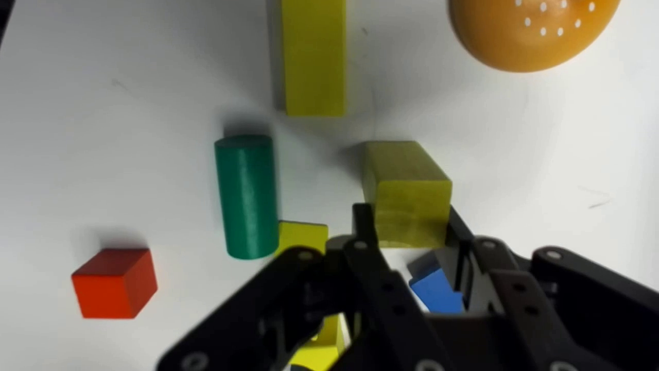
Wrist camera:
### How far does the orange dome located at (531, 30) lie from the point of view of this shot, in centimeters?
16.0 cm or so.

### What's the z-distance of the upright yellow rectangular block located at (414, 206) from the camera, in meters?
Depth: 0.146 m.

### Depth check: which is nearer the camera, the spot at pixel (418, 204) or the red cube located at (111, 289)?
It's the spot at pixel (418, 204).

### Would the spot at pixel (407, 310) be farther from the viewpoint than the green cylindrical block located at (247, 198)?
No.

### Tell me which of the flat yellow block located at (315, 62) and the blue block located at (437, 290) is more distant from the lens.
The blue block is the more distant one.

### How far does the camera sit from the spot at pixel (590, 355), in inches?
Depth: 2.9 in.

